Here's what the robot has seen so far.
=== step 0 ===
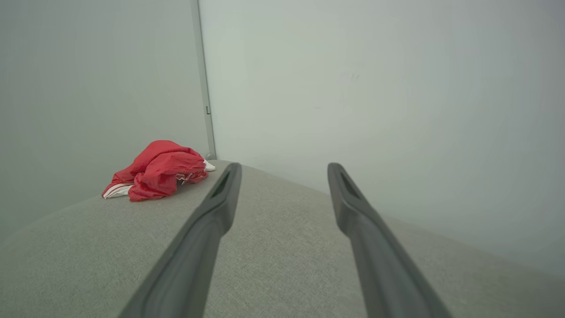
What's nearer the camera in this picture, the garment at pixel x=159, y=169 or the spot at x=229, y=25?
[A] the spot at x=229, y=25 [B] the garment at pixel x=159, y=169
B
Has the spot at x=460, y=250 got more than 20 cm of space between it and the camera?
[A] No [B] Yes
B
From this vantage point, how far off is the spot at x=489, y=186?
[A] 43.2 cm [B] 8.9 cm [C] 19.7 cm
A
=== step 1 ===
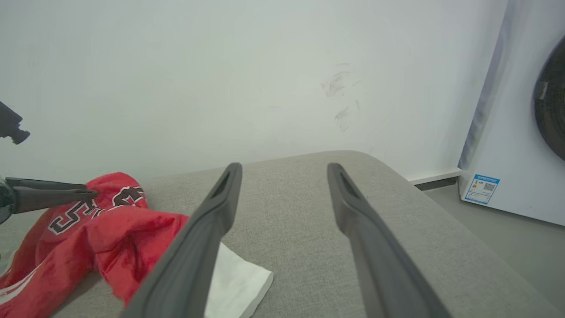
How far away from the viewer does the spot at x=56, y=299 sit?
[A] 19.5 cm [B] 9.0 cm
A
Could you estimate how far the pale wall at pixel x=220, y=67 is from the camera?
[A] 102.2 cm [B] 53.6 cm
B
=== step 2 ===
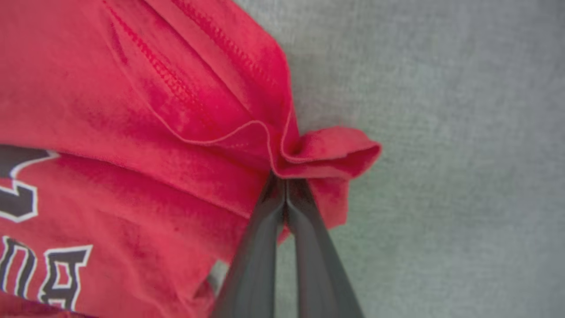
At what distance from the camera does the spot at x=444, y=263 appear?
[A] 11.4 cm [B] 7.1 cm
A
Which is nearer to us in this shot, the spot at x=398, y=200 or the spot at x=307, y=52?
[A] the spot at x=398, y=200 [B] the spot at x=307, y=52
B
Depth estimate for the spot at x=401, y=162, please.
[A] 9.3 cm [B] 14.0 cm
A
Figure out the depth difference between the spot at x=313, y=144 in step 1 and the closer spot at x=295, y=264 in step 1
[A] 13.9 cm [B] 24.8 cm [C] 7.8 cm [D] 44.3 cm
D
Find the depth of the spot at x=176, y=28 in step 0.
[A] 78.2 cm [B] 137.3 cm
A
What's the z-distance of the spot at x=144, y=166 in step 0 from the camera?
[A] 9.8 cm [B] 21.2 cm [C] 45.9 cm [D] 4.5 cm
C
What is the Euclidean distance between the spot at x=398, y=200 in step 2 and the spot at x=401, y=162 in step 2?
1.9 cm
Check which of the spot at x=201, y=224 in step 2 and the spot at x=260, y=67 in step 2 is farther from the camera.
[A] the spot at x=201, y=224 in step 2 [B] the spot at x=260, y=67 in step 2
A
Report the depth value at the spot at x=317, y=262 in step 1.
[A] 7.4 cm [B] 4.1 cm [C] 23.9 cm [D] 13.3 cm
C
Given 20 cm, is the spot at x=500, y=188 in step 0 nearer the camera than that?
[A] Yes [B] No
B
